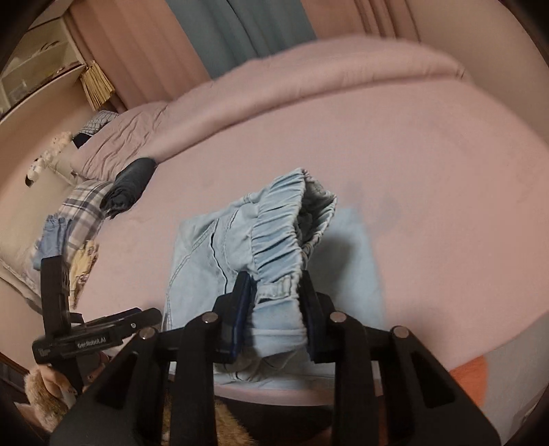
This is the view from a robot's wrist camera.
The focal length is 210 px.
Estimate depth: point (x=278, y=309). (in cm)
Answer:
About 9.1 cm.
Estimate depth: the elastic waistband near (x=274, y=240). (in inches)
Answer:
Somewhere near 4.5 in.
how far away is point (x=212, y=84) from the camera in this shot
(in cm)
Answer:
I'd say 107.0 cm.
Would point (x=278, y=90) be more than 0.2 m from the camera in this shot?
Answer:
Yep
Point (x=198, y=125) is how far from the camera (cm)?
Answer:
It's roughly 63.6 cm from the lens.
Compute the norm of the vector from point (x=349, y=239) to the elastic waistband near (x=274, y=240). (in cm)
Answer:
About 16.1 cm, straight-line.
